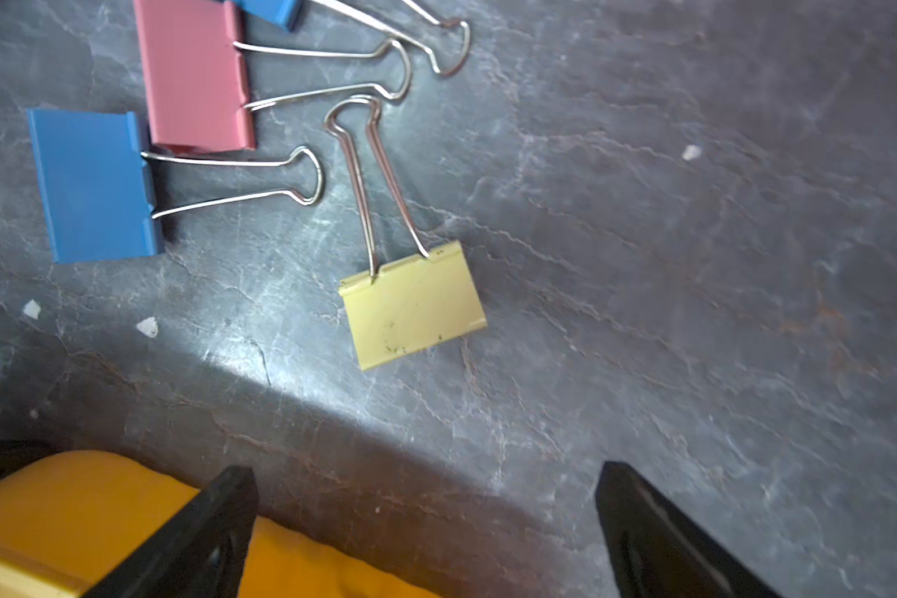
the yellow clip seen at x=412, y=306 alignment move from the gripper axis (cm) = left 0.4 / up 1.3
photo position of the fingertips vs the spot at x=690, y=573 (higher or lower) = higher
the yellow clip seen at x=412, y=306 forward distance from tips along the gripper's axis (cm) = 6.3
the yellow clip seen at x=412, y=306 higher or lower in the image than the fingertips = higher
